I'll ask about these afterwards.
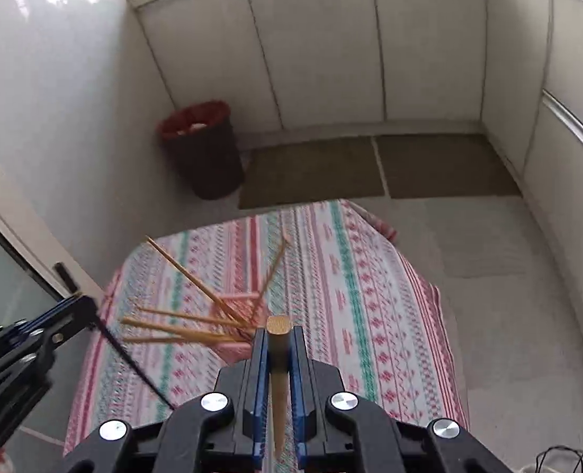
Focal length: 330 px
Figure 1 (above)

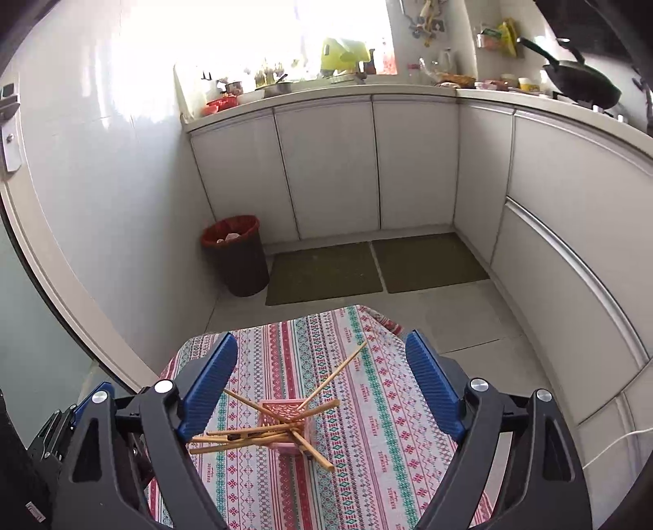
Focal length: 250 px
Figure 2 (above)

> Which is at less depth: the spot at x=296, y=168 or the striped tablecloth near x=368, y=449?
the striped tablecloth near x=368, y=449
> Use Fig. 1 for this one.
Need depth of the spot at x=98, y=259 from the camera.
73 cm
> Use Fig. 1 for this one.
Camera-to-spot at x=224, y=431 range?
7 cm
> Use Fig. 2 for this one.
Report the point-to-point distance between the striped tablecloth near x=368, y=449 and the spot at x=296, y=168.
102 cm
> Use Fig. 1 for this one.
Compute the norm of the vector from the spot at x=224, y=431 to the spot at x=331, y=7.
113 cm
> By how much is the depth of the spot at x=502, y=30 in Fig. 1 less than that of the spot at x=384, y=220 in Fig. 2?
46 cm
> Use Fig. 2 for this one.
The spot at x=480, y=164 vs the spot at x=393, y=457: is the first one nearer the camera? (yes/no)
no
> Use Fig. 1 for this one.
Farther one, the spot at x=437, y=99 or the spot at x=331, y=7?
the spot at x=437, y=99
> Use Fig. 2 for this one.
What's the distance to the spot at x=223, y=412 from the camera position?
42 cm
